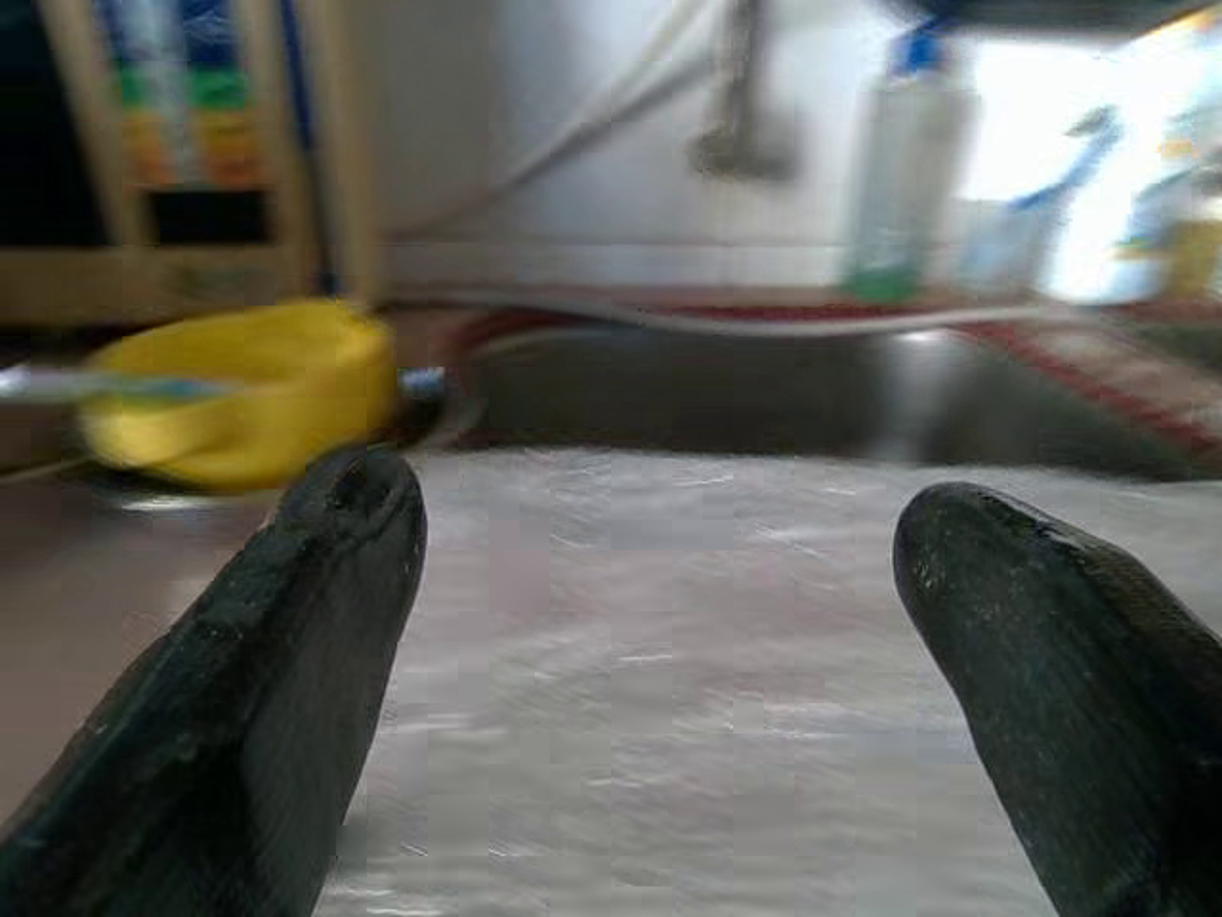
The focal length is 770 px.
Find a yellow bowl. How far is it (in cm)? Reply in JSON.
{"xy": [316, 396], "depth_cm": 29.6}
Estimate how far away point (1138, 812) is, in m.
0.061
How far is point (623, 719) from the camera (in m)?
0.190
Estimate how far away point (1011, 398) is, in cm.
55.5
